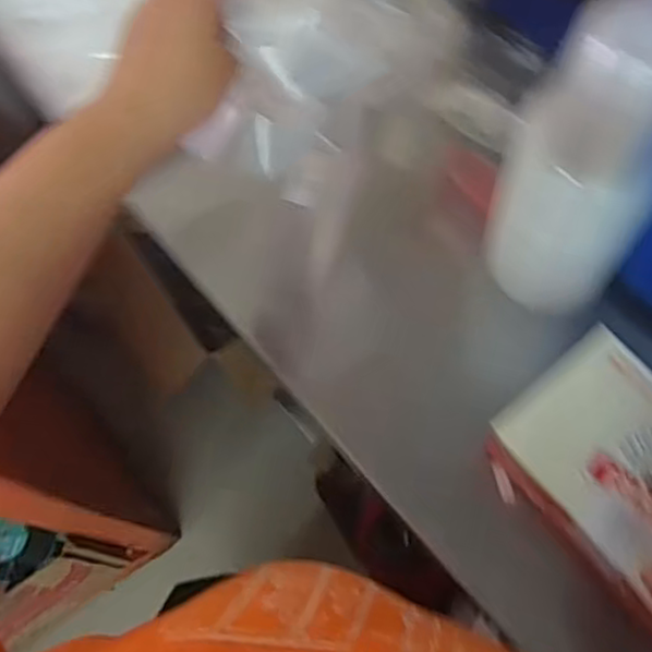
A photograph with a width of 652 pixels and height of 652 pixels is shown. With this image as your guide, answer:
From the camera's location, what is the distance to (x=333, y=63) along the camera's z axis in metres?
0.386

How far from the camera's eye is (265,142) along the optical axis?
0.399 meters

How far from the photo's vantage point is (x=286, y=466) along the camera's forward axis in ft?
4.421

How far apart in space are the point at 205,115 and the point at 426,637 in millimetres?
281

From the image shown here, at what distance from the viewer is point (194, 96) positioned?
1.322 feet

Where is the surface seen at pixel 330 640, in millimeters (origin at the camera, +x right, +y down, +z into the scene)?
(4, 118, 300)

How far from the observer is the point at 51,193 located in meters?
0.385

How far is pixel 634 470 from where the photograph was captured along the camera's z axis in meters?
0.467

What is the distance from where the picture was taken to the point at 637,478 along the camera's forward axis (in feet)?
1.525

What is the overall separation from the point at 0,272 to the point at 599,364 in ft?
1.198

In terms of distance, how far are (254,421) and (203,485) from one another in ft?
0.456

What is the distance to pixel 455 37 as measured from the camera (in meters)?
0.640

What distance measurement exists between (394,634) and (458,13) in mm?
556

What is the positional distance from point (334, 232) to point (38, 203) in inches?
8.24

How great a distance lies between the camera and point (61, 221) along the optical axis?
1.286 feet

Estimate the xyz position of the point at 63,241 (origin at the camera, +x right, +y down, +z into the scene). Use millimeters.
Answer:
(-131, -45, 396)

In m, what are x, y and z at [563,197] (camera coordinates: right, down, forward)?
(0.148, -0.080, 0.443)
